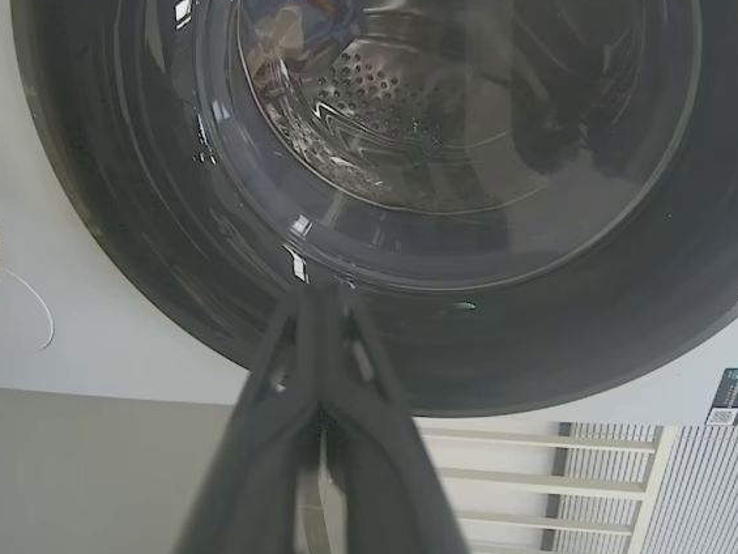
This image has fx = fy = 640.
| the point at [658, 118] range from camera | 36 cm |
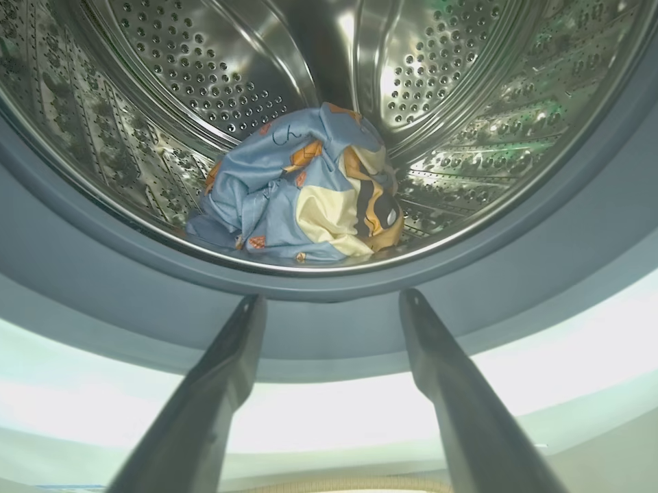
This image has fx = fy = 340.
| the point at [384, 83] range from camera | 40 cm |
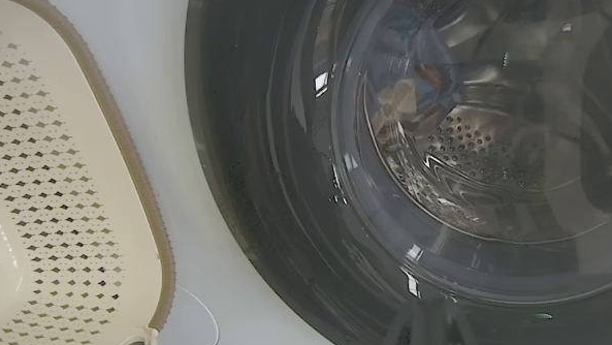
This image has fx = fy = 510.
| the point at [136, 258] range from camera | 50 cm |
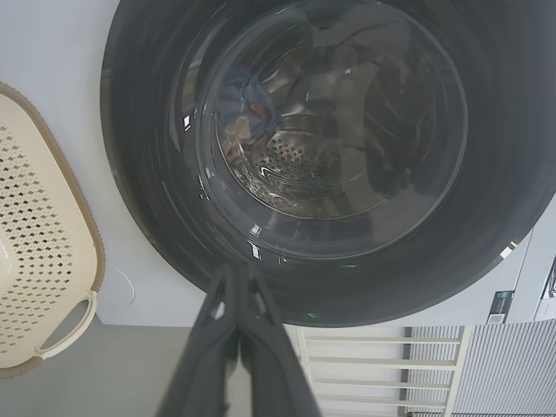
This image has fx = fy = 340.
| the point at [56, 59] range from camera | 35 cm |
